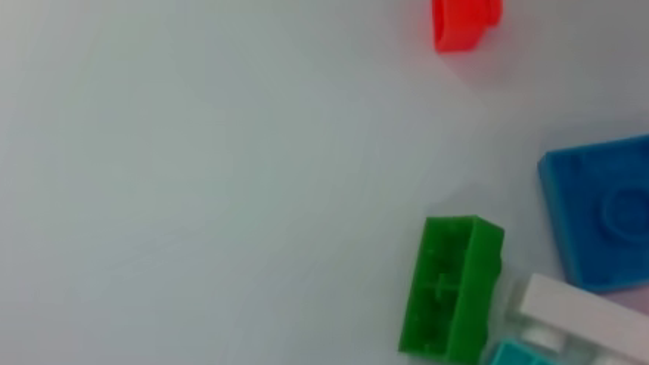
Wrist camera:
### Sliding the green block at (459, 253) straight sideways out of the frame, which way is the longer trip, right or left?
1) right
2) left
2)

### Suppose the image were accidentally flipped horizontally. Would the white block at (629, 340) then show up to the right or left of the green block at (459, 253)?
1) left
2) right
1)

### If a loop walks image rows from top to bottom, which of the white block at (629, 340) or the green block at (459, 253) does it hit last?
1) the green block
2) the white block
2)

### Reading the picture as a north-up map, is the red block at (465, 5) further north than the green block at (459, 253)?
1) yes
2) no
1)

